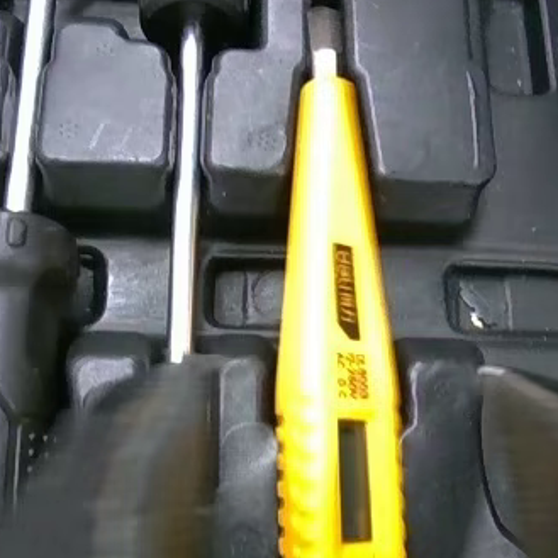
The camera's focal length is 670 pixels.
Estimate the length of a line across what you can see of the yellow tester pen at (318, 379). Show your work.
Actual size: about 1.9 cm
Endpoints: (277, 381), (394, 376)
Apparent size = sqrt((394 - 277)^2 + (381 - 376)^2) = 117 px
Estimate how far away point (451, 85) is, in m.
0.114
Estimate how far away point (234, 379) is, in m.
0.099
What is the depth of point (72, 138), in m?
0.105
